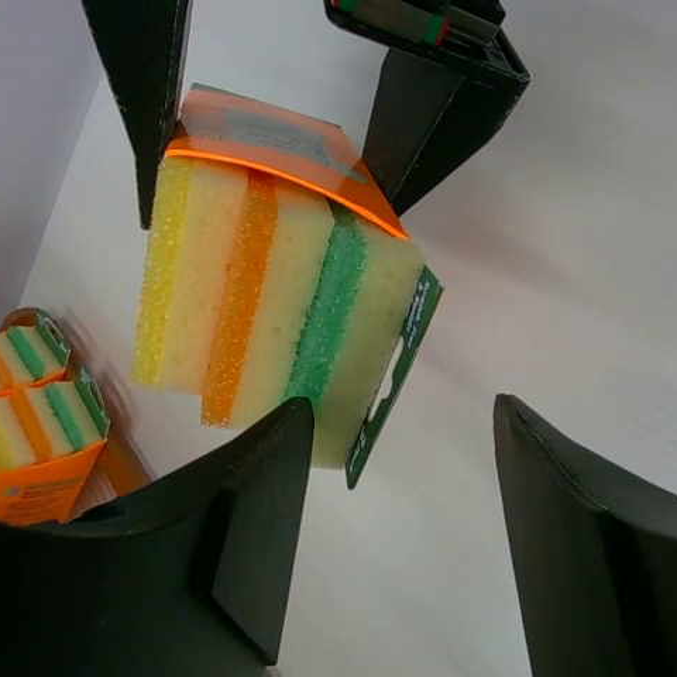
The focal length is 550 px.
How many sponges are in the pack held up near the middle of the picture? Three
How far must the arm move sideways so the gripper is aligned with the shelved orange packs at [17, 425]? Left: 0.289 m
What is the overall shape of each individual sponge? A rectangular block
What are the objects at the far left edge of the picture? They are packs of colourful sponges in orange wrapping.
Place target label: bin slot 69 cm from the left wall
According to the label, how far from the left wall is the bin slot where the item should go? The bin slot is 69 cm from the left wall.
How far in the gripper's pointing direction does the shelved orange packs at [17, 425] lie beyond the fingertips? 0.131 m
